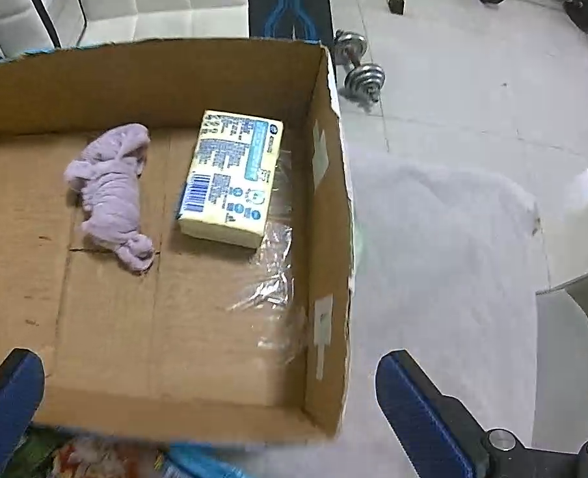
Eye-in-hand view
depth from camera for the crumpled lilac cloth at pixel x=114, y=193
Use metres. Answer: Close to 0.280 metres.
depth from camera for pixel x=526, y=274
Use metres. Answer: Close to 0.350 metres.
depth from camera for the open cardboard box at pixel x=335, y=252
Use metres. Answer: Close to 0.244 metres.
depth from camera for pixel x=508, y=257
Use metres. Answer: Close to 0.352 metres.
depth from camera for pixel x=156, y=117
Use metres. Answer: Close to 0.327 metres.
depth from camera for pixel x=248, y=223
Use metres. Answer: Close to 0.274 metres.
